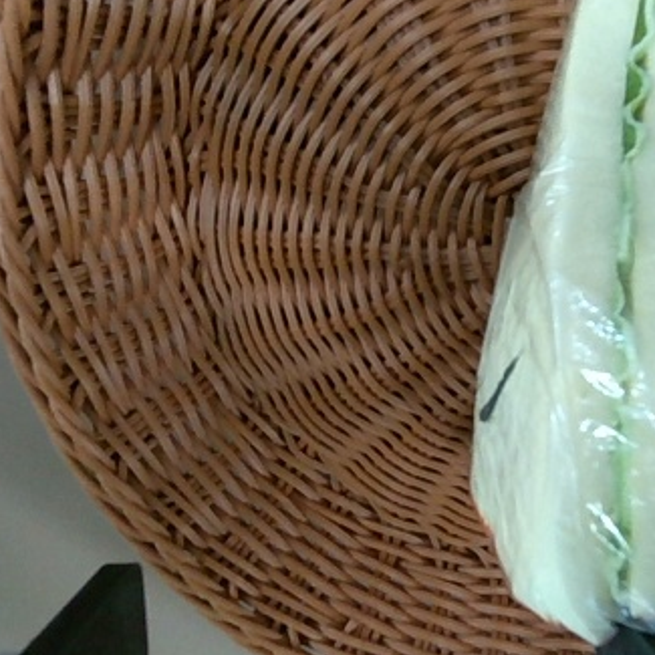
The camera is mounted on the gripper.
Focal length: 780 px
[request] what depth is the basket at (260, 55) at
Answer in centimetres.
[reply] The basket lies at roughly 20.6 cm from the camera.
[request] To aim straight at the basket, how far up or down in the gripper's own frame should the gripper travel? Answer in centimetres.
[reply] The up/down offset of the basket from the tool axis, in the gripper frame, is 11.5 cm up.
[request] Would a move to the left bring the gripper in line with the basket? Write 1 for yes and 0 for no.
[reply] 1
